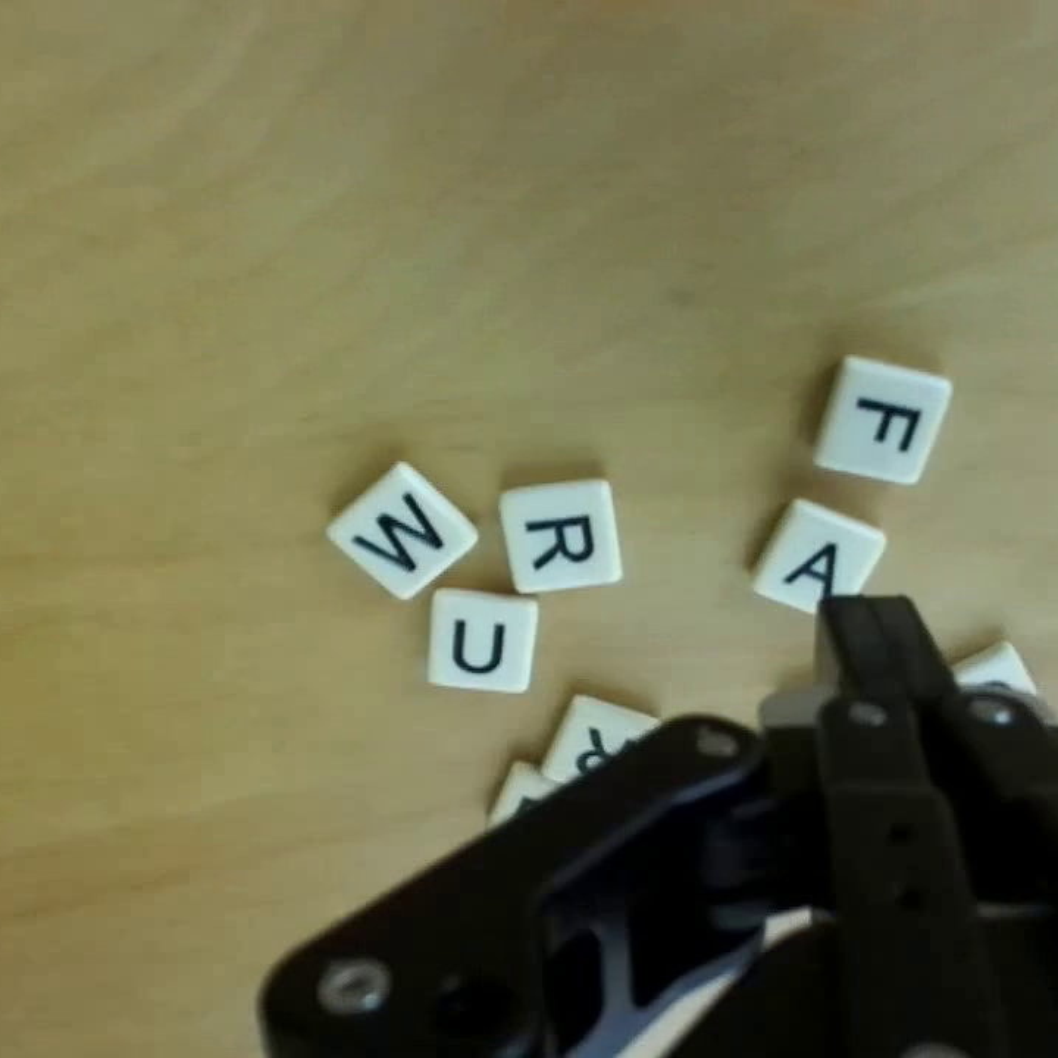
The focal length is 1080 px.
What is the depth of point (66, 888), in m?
0.218
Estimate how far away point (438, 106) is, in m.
0.154
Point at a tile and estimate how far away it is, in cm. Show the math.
Location: (813, 553)
Edges: (768, 541), (866, 582)
Size in the image = sqrt((866 - 768)**2 + (582 - 541)**2) = 106 px
True size ~ 1.9 cm
Distance = focal length * true size / size in the image = 1080 * 1.9 / 106 = 19.4 cm
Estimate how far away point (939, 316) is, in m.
0.174
